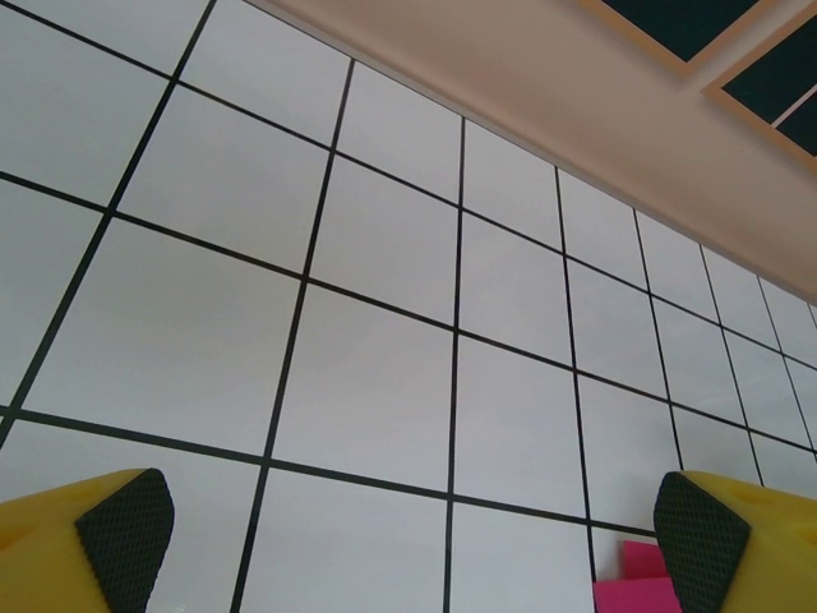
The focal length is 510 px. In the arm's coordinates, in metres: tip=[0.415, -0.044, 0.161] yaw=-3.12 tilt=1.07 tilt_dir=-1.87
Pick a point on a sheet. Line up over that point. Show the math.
Sheet: at (637, 591)
Where the gripper would land: (230, 550)
Error right in the image ≈ 0.228 m
Error up in the image ≈ -0.014 m
Image right, in the arm's axes = (cos(yaw), sin(yaw)) = (cos(-3.12), sin(-3.12)) = (-1.000, -0.022)
Image up, in the arm's axes = (-sin(yaw), cos(yaw)) = (0.022, -1.000)
Move = error right × image right + error up × image up = 0.228 × (-1.000, -0.022) + (-0.014) × (0.022, -1.000) = (-0.228, 0.009) m
New position = tip + move = (0.415, -0.044) + (-0.228, 0.009) = (0.187, -0.035) m
Length of the move = √((-0.228)² + 0.009²) = 0.228 m
Lined up before moving (within 0.02 m)? 0.228 ≥ 0.02, so no
